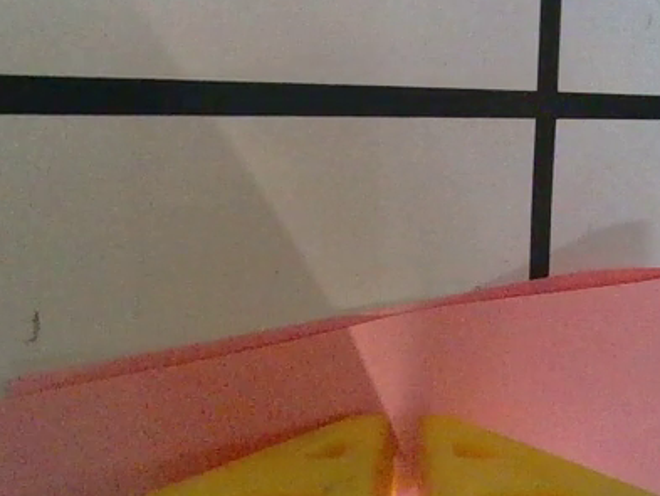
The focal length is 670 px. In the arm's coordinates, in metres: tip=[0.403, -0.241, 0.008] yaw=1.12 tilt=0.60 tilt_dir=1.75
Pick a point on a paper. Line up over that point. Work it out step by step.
Paper: pixel (541, 353)
Where the gripper would land: (396, 446)
Gap right in the picture ≈ 0.024 m
Gap up in the picture ≈ 0.010 m
Picture right, in the arm's axes = (cos(yaw), sin(yaw)) = (cos(1.12), sin(1.12)) = (0.436, 0.900)
Picture up, in the arm's axes = (-sin(yaw), cos(yaw)) = (-0.900, 0.436)
Move = gap right × picture right + gap up × picture up = 0.024 × (0.436, 0.900) + 0.010 × (-0.900, 0.436) = (0.001, 0.026) m
Goal = tip + move = (0.403, -0.241) + (0.001, 0.026) = (0.404, -0.215) m
Distance to move = √(0.001² + 0.026²) = 0.026 m
Lined up already (within 0.02 m)? 0.026 ≥ 0.02, so no
